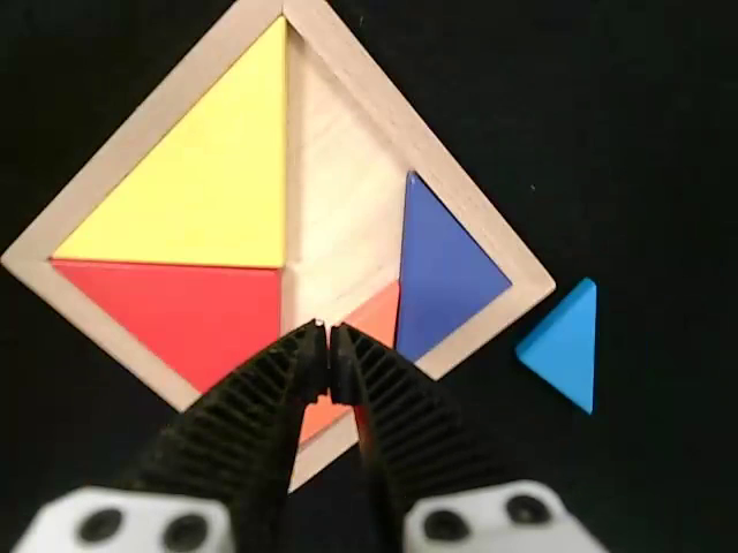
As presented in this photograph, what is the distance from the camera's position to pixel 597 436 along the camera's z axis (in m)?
0.19

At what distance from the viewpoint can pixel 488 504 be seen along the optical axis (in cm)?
7.6

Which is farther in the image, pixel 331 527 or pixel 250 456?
pixel 331 527

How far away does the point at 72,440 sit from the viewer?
0.607 feet

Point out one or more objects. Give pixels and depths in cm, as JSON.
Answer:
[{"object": "light blue triangle", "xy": [567, 347], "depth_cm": 17.3}, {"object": "yellow triangle", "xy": [213, 186], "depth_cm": 15.4}, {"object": "dark blue triangle", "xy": [444, 271], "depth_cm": 16.7}, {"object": "red triangle", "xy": [190, 312], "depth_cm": 16.8}]

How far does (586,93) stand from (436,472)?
0.399 feet

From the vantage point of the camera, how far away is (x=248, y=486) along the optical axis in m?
0.08

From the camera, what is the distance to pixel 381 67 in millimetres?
149

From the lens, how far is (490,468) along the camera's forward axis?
86 mm

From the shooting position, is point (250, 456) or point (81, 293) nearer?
point (250, 456)

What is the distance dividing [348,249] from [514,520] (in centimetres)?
10.6

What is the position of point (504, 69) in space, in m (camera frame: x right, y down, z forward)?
(0.035, -0.060, 0.151)

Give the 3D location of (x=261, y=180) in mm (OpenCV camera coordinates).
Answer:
(-36, -29, 154)

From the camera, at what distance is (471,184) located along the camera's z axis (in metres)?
0.16

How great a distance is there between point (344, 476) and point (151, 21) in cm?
16.1

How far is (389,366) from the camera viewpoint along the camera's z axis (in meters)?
0.12

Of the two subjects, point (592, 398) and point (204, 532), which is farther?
point (592, 398)

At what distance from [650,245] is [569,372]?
4.9cm
